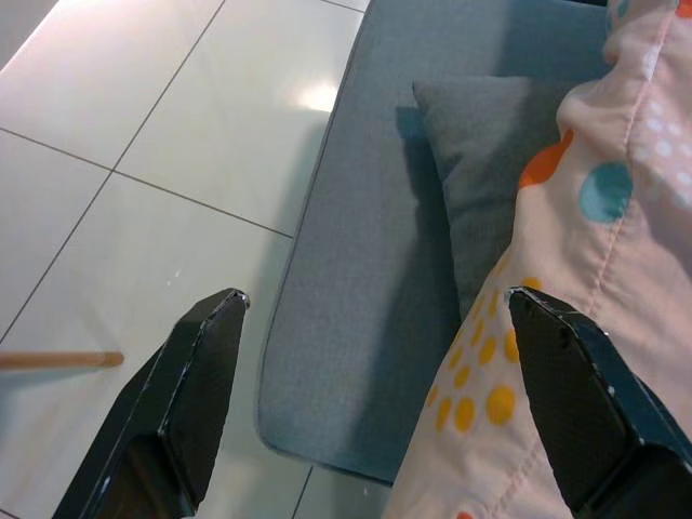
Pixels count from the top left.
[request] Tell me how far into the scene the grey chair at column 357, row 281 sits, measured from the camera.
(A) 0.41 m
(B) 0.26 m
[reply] (A) 0.41 m
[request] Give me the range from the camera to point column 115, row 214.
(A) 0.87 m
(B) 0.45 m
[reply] (A) 0.87 m
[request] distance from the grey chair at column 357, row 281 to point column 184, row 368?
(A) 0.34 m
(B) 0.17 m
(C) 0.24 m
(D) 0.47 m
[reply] (A) 0.34 m
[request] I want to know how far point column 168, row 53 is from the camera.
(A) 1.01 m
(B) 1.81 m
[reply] (A) 1.01 m
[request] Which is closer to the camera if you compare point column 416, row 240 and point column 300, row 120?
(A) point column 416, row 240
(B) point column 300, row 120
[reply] (A) point column 416, row 240
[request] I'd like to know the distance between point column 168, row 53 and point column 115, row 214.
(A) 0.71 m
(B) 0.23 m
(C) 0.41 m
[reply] (C) 0.41 m
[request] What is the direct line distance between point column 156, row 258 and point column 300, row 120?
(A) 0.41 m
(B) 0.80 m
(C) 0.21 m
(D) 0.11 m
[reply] (A) 0.41 m
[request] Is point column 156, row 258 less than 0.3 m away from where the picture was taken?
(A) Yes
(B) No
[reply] (B) No
